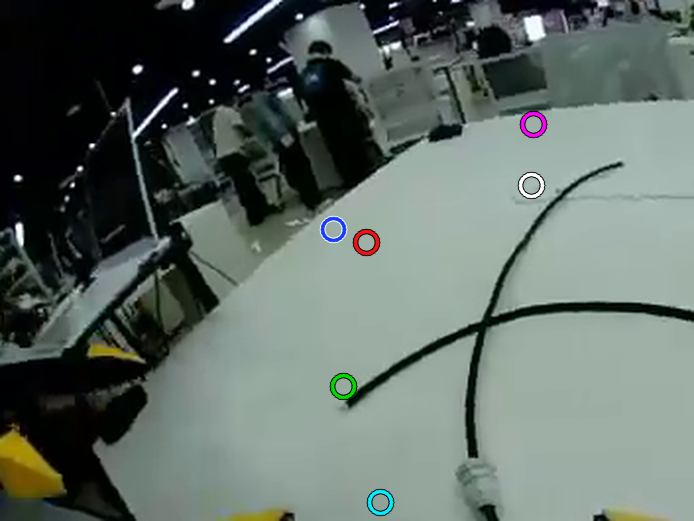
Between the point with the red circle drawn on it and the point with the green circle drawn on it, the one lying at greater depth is the point with the red circle drawn on it.
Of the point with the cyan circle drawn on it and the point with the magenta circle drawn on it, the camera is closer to the point with the cyan circle drawn on it.
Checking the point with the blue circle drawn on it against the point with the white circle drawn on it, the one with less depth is the point with the white circle drawn on it.
